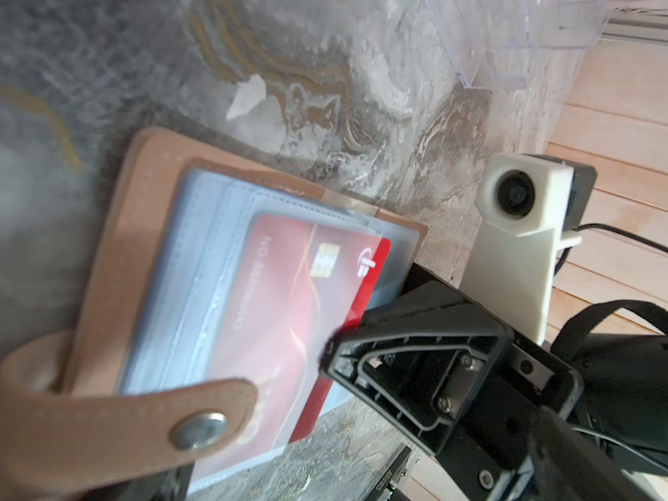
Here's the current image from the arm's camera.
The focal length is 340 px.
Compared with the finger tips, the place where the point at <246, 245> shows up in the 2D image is higher.
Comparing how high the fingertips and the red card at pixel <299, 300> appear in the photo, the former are lower.
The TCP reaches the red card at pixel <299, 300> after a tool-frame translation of 18 mm left, 22 mm up and 27 mm forward.
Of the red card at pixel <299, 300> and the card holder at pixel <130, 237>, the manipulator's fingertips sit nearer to the red card.
